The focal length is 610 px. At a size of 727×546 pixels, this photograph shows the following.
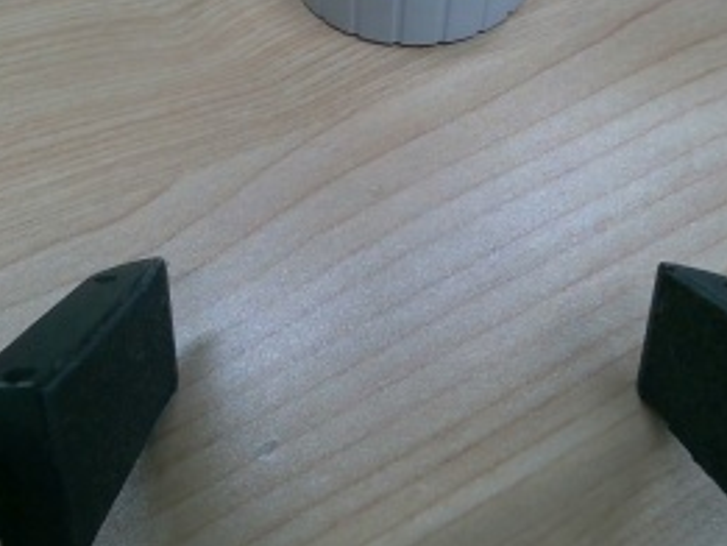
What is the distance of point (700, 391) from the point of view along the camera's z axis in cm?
7.8

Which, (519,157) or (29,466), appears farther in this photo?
(519,157)

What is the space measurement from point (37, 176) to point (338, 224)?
6.3cm

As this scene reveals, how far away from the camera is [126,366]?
0.076 metres

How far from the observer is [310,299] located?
0.111 meters

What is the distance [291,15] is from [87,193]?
64mm

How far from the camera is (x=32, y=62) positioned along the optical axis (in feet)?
0.445

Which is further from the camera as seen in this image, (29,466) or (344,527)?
(344,527)

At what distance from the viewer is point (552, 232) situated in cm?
11.8

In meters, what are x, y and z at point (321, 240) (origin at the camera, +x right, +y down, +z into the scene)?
(-0.008, -0.006, 0.116)

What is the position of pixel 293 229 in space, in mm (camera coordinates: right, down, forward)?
(-14, -8, 117)

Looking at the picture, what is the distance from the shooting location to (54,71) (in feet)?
0.442

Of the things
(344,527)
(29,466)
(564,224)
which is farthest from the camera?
(564,224)

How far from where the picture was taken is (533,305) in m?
0.112

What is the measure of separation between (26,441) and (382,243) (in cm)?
7.1

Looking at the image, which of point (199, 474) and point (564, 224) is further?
point (564, 224)

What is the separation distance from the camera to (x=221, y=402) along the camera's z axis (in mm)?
102

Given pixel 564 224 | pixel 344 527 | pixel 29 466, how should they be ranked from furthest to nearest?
1. pixel 564 224
2. pixel 344 527
3. pixel 29 466

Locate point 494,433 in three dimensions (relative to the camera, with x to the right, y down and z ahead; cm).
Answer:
(2.2, 2.7, 10.1)

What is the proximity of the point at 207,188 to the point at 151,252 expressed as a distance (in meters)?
0.017

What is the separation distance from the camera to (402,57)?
0.138 metres

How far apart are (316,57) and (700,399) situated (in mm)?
104

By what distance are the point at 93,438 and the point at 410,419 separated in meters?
0.052
